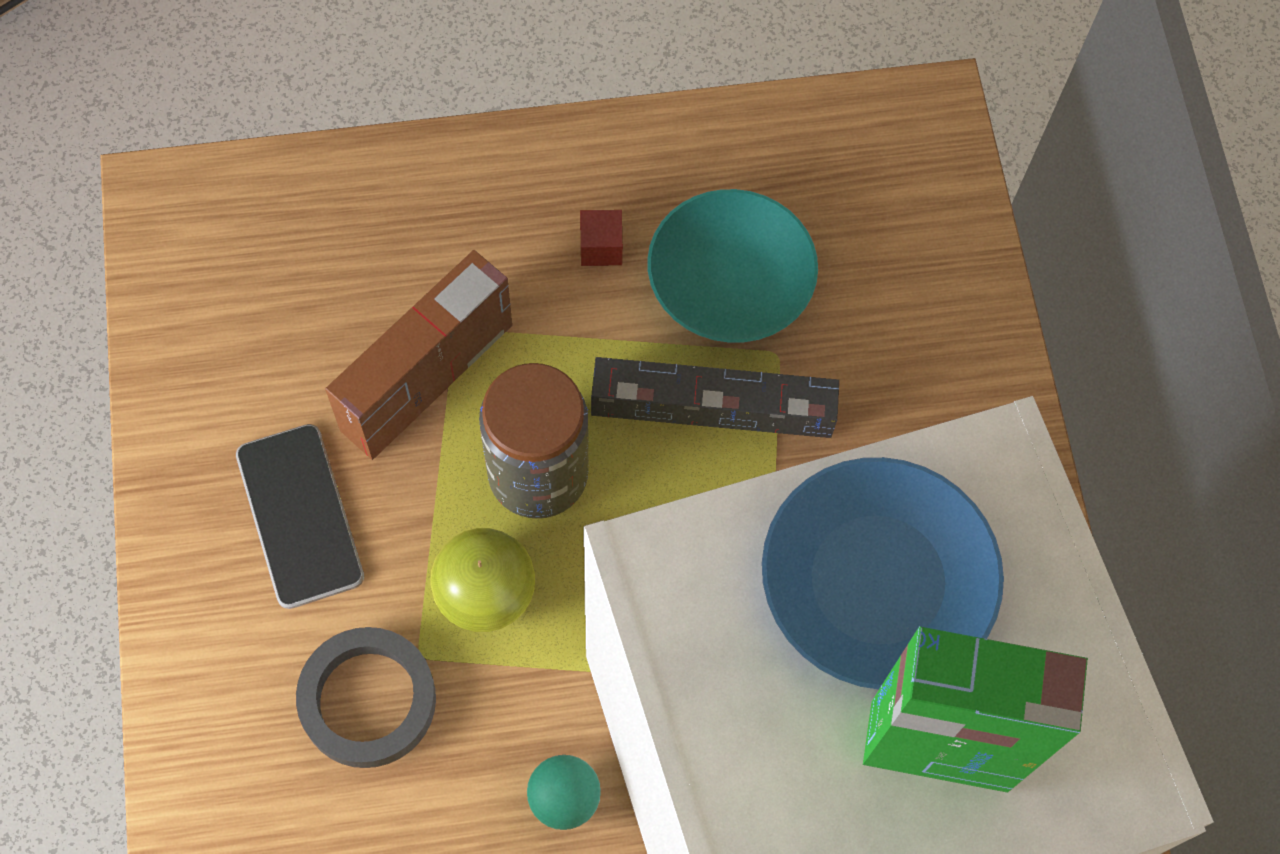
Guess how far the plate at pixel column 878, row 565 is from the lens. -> ~1.13 meters.
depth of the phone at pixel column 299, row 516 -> ~1.48 meters.
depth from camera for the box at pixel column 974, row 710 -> ~0.93 meters.
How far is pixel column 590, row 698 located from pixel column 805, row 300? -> ~0.38 meters.
